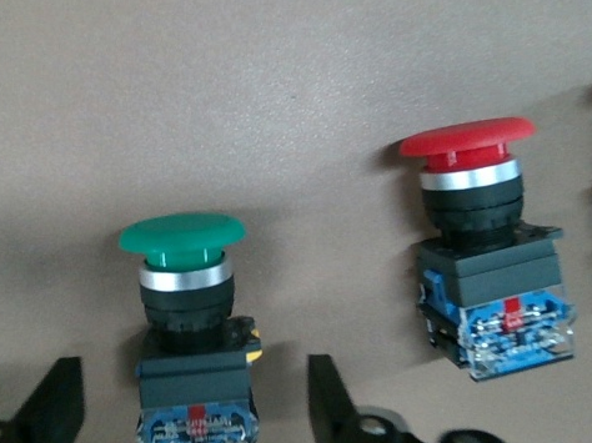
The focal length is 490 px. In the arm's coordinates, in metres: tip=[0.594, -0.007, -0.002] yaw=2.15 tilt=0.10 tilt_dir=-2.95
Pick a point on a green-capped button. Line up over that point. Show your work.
Green-capped button: at (187, 308)
Where the gripper would land: (194, 372)
Error right in the image ≈ -0.001 m
Error up in the image ≈ 0.027 m
Image right, in the arm's axes = (cos(yaw), sin(yaw)) = (cos(2.15), sin(2.15)) = (-0.547, 0.837)
Image up, in the arm's axes = (-sin(yaw), cos(yaw)) = (-0.837, -0.547)
Move = error right * image right + error up * image up = -0.001 * (-0.547, 0.837) + 0.027 * (-0.837, -0.547) = (-0.022, -0.016) m
Target = tip + move = (0.594, -0.007) + (-0.022, -0.016) = (0.572, -0.023) m
Length of the move = sqrt((-0.022)^2 + (-0.016)^2) = 0.027 m
Lined up before the move (within 0.02 m)? 0.027 >= 0.02, so no
